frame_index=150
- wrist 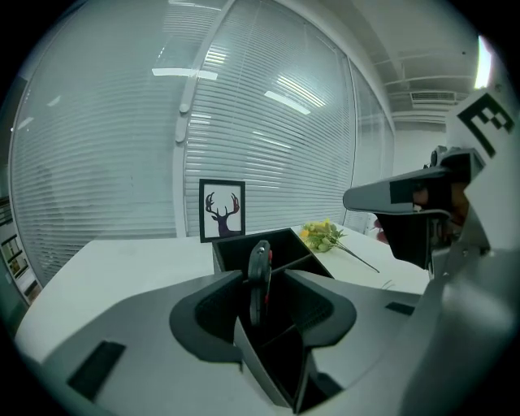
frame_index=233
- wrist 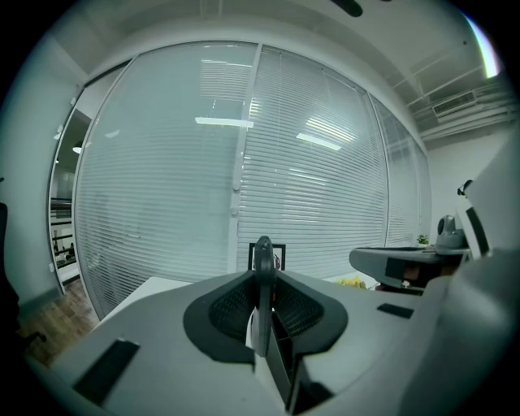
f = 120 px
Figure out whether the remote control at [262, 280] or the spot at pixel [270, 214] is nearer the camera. the remote control at [262, 280]
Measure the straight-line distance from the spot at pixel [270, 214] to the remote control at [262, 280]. roughly 0.441 m
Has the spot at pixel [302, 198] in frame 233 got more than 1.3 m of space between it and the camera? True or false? false
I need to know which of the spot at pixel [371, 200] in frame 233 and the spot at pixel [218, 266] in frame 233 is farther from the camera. the spot at pixel [371, 200] in frame 233
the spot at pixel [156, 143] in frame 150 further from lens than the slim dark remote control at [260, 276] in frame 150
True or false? true
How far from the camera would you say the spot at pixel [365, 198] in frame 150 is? roughly 0.095 m
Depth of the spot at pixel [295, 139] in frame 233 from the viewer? roughly 0.548 m
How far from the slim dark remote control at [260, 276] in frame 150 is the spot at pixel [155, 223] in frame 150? roughly 0.439 m
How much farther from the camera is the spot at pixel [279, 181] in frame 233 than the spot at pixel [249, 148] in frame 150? 0.101 m
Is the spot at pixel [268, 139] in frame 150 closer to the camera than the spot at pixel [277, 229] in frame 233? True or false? true
